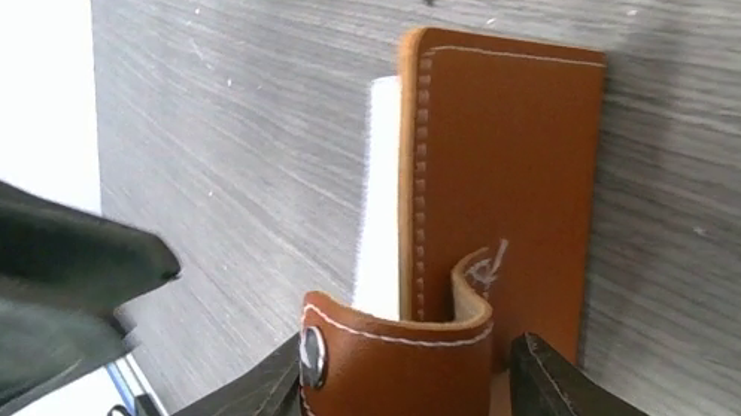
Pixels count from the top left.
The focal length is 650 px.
fingertips—the brown card holder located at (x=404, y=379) distance?

~1.5 inches

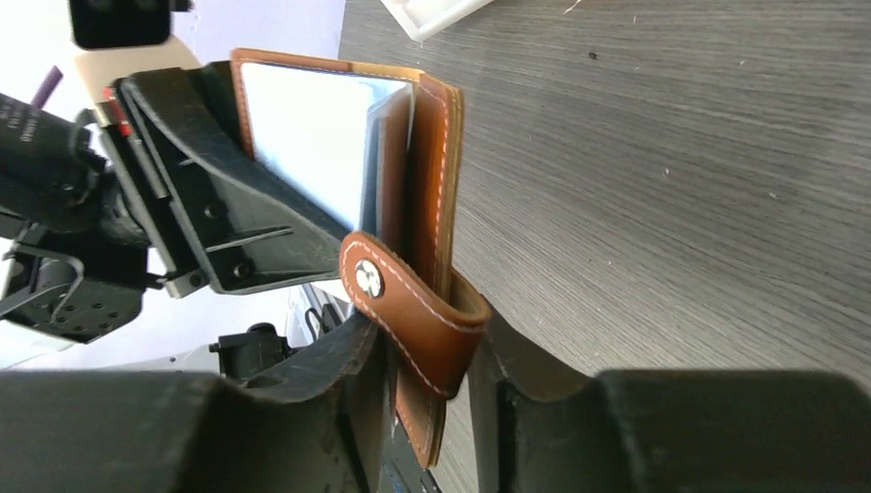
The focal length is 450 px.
fingertips—the brown card holder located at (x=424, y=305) distance?

~2.1 inches

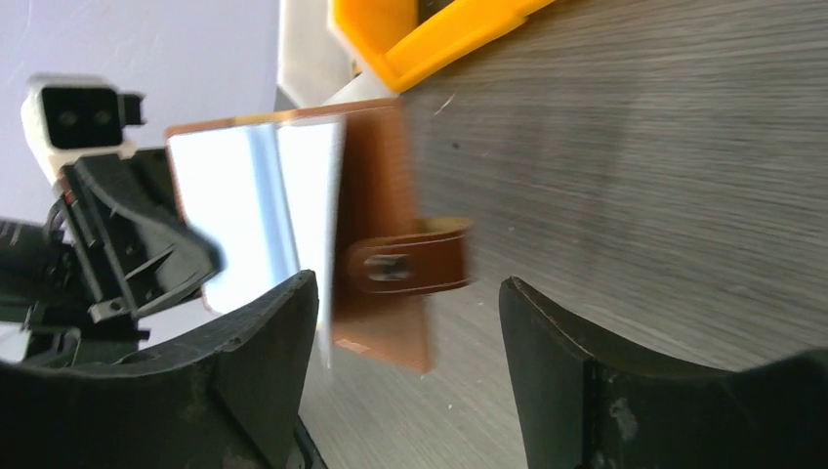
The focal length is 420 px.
fingertips—the brown leather located at (x=400, y=261) distance?

~0.3 inches

